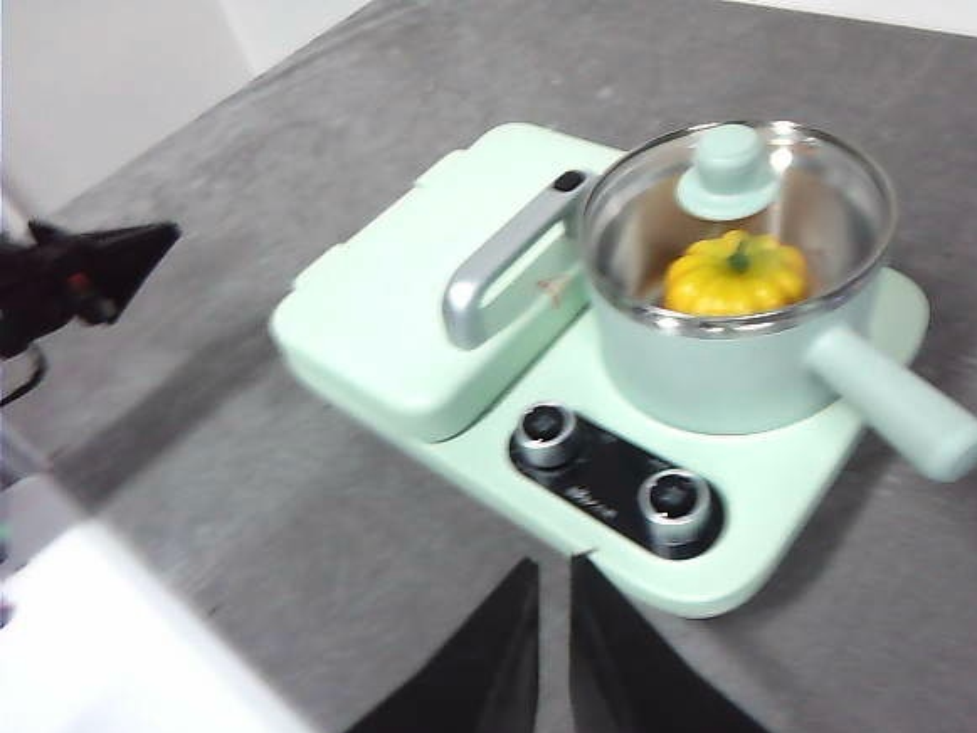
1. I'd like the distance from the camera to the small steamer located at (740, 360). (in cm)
Its depth is about 36.6 cm.
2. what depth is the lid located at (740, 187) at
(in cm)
Depth: 37.3 cm.
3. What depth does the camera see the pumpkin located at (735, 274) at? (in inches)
Roughly 16.3 in.
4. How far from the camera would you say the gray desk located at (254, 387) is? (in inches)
I'd say 22.9 in.
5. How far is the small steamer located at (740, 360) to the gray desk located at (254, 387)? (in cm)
Estimated: 38.5 cm.
